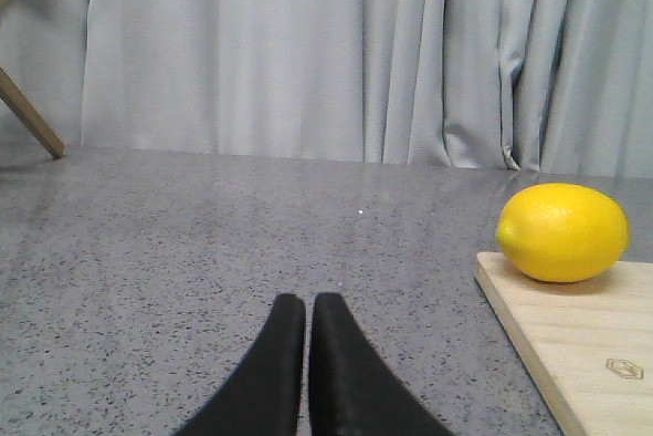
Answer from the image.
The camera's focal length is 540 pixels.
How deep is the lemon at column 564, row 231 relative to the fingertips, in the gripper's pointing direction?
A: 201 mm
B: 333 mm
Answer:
A
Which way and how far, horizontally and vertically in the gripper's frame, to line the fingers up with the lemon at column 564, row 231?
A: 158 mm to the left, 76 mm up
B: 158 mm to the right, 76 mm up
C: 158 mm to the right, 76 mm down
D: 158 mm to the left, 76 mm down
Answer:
C
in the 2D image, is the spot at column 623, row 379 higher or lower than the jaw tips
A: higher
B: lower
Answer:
B
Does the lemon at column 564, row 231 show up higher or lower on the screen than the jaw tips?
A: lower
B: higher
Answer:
B
